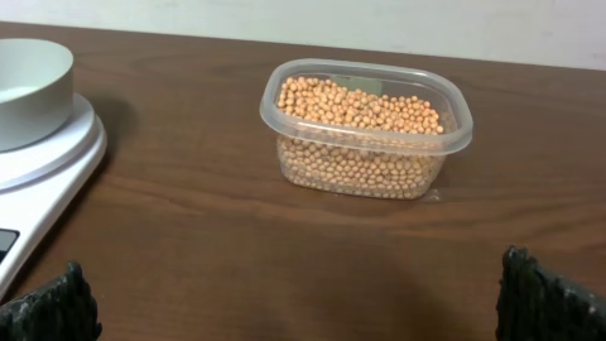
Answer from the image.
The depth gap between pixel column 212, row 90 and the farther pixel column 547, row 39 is 11.1cm.
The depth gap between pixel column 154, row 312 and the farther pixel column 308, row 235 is 5.8cm.
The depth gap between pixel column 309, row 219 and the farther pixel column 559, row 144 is 11.1cm.
